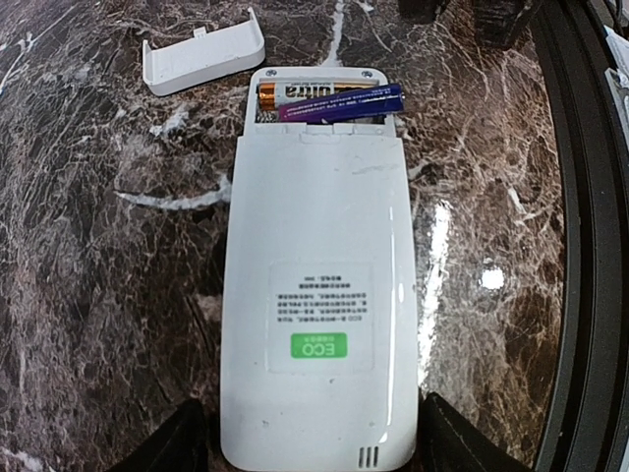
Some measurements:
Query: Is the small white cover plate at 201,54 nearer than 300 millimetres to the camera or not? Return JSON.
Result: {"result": true}
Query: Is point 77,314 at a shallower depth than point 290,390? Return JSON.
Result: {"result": false}
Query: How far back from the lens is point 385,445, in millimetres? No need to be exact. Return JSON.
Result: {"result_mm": 77}
